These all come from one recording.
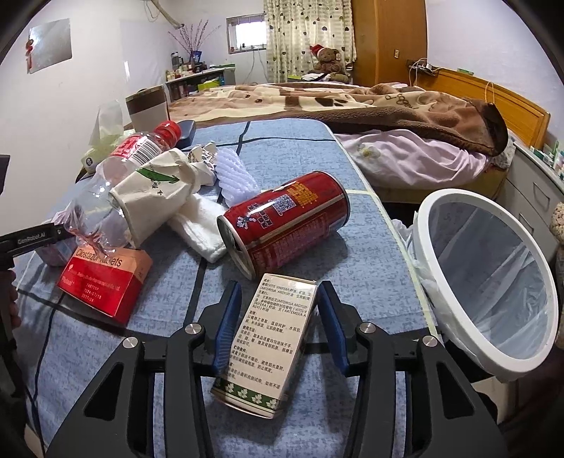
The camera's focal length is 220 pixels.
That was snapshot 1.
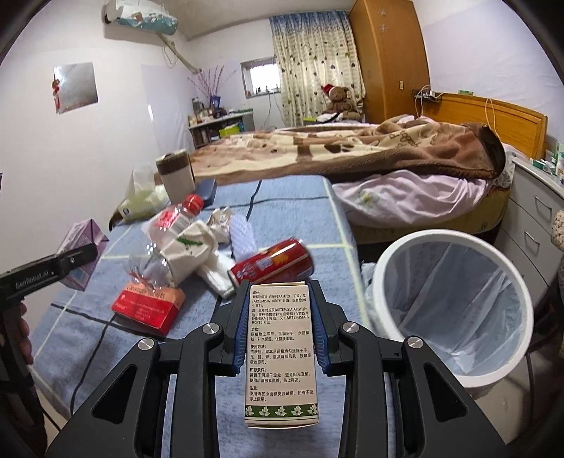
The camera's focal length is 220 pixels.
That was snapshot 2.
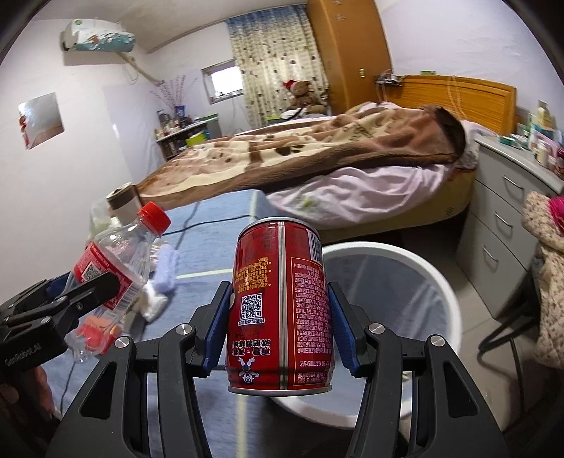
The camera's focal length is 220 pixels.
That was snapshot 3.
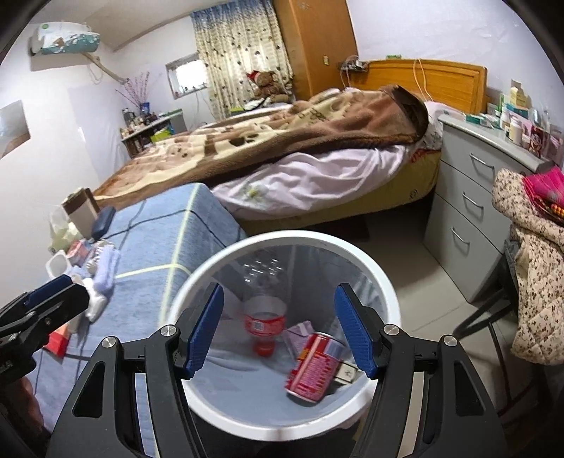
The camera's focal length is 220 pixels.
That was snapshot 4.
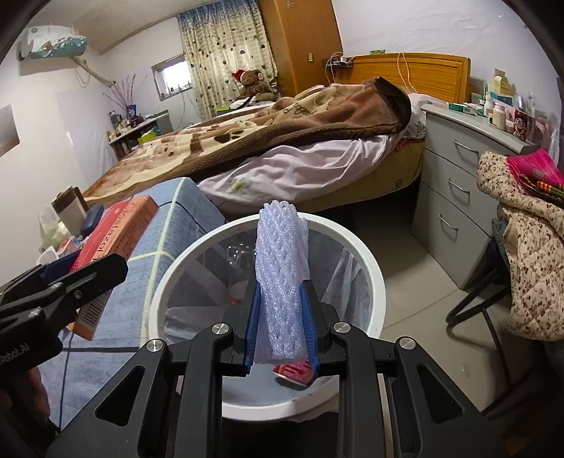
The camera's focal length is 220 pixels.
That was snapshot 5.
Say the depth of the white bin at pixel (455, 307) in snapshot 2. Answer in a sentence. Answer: Looking through the camera, the white bin at pixel (455, 307) in snapshot 2 is about 0.257 m away.
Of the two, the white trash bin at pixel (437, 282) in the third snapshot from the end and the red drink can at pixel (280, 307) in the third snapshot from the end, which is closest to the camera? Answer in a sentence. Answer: Comparing how far the white trash bin at pixel (437, 282) in the third snapshot from the end and the red drink can at pixel (280, 307) in the third snapshot from the end are from the camera, the nearer is the red drink can.
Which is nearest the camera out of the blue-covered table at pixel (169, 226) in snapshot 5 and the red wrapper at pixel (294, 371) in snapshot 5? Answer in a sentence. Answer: From the camera's viewpoint, the closer of the blue-covered table at pixel (169, 226) in snapshot 5 and the red wrapper at pixel (294, 371) in snapshot 5 is the red wrapper.
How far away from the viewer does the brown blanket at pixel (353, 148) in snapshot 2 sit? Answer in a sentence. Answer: The depth of the brown blanket at pixel (353, 148) in snapshot 2 is 0.889 m.
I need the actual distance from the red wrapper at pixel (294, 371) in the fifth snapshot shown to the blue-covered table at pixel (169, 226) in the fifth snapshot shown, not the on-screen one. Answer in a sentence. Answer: The red wrapper at pixel (294, 371) in the fifth snapshot shown and the blue-covered table at pixel (169, 226) in the fifth snapshot shown sit about 0.295 m from each other.
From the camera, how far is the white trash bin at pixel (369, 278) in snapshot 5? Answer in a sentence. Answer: The camera is separated from the white trash bin at pixel (369, 278) in snapshot 5 by 0.183 m.
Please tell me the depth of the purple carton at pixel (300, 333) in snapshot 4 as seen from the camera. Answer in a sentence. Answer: The purple carton at pixel (300, 333) in snapshot 4 has a depth from the camera of 0.280 m.
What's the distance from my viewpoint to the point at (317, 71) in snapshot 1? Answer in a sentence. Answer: Relative to the camera, the point at (317, 71) in snapshot 1 sits at a depth of 1.937 m.
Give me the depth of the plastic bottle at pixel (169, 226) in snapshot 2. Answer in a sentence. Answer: The depth of the plastic bottle at pixel (169, 226) in snapshot 2 is 0.244 m.
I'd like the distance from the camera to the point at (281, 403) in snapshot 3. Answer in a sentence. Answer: The range from the camera to the point at (281, 403) in snapshot 3 is 0.151 m.
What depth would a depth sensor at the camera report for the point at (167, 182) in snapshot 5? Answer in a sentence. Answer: The point at (167, 182) in snapshot 5 sits 0.500 m from the camera.
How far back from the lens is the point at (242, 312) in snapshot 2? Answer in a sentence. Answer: Looking through the camera, the point at (242, 312) in snapshot 2 is about 0.092 m away.
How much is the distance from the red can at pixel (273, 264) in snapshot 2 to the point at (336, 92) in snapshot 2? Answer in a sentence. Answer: A string stretched from the red can at pixel (273, 264) in snapshot 2 to the point at (336, 92) in snapshot 2 would measure 2.688 m.
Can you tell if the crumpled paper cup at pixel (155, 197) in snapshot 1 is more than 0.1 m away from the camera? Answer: yes
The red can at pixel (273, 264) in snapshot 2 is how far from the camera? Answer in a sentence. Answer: The camera is separated from the red can at pixel (273, 264) in snapshot 2 by 0.217 m.
